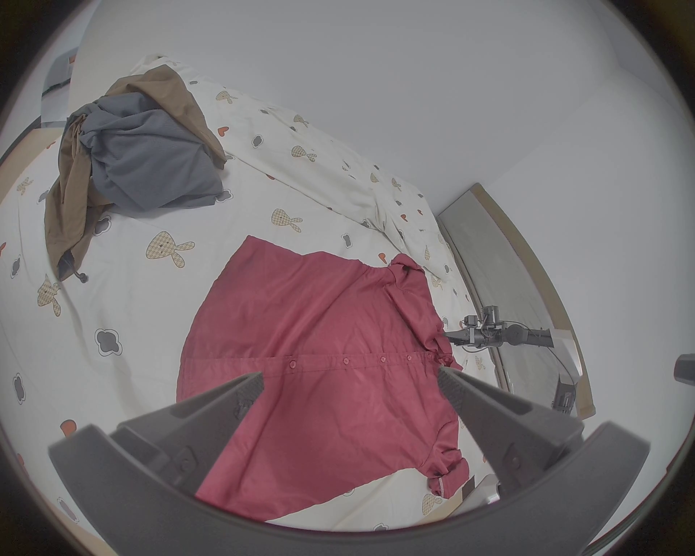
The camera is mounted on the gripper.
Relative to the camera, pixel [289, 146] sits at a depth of 51 centimeters.
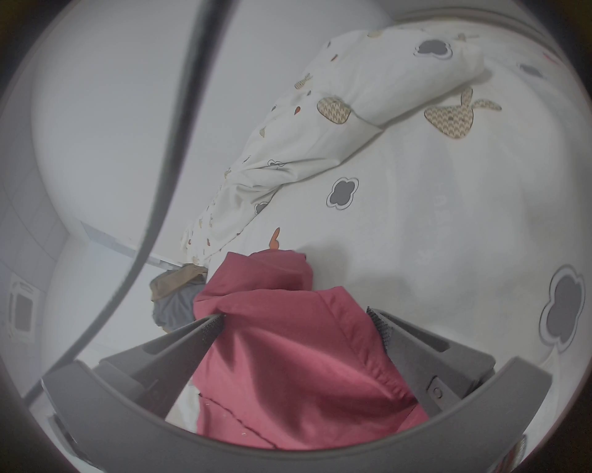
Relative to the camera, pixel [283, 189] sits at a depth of 32 centimeters.
